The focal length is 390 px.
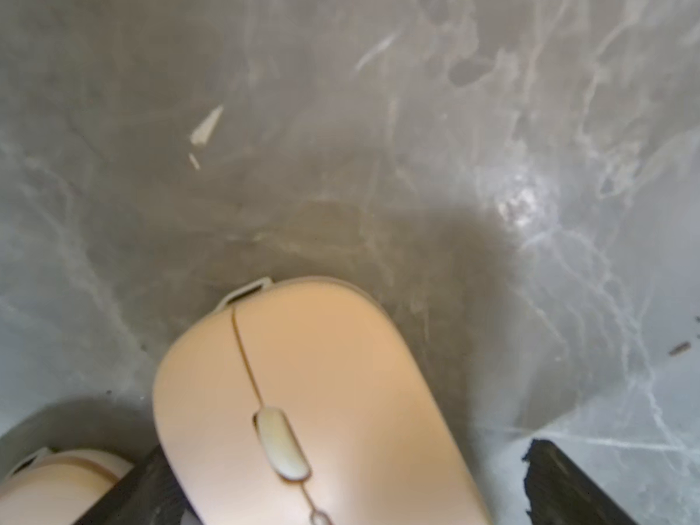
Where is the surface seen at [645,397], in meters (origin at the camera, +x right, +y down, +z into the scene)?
(0.074, 0.031, 0.102)

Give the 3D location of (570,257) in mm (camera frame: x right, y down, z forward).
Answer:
(47, -1, 85)

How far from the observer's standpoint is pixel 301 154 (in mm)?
74

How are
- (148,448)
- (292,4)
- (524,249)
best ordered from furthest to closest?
(148,448) > (524,249) > (292,4)

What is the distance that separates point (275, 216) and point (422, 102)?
3.5cm

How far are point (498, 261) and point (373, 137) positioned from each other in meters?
0.037

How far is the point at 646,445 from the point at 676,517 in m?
0.032

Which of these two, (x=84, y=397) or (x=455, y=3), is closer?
(x=455, y=3)

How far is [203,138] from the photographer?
0.073m

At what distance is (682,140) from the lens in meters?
0.075

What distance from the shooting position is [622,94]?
0.234ft

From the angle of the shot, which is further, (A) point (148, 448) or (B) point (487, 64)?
(A) point (148, 448)

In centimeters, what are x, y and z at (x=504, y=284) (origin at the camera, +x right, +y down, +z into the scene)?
(3.4, 0.4, 8.7)

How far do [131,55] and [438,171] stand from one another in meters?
0.059

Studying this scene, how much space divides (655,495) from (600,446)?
2.7 cm

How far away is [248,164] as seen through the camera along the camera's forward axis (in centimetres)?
7.5

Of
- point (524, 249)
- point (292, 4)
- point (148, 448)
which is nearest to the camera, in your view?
point (292, 4)

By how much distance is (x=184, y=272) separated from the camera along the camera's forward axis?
0.084m

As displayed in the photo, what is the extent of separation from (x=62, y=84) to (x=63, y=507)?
0.274ft

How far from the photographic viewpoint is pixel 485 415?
0.103 meters

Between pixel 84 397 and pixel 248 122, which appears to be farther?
pixel 84 397

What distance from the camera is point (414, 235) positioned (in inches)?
3.23

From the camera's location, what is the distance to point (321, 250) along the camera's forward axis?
0.083 meters
